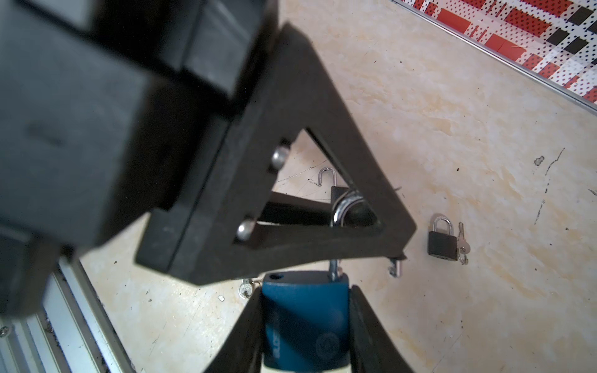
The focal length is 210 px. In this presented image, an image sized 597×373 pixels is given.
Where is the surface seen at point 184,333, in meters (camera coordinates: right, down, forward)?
(-0.136, 0.163, 0.241)

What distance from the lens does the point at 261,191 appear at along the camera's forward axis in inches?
2.20

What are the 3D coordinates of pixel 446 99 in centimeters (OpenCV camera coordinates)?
(25.0, -13.4, 36.3)

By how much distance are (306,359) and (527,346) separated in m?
0.311

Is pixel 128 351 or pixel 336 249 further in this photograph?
pixel 128 351

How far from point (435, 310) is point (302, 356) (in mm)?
240

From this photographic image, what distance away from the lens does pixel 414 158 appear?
32.2 cm

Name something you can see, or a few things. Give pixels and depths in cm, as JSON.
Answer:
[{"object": "tabletop", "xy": [452, 129], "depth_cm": 34.0}, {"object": "blue padlock", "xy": [305, 319], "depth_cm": 8.2}]

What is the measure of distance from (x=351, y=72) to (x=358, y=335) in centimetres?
40.3

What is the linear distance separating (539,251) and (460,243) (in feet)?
0.331

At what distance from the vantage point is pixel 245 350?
67 millimetres

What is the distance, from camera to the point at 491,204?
29.4 centimetres

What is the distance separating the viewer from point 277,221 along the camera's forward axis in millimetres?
98

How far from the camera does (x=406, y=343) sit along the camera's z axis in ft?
0.773

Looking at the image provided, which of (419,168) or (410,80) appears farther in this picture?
(410,80)

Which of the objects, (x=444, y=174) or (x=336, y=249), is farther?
(x=444, y=174)

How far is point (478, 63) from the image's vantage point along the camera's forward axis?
1.290 ft

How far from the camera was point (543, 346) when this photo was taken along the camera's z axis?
234 mm
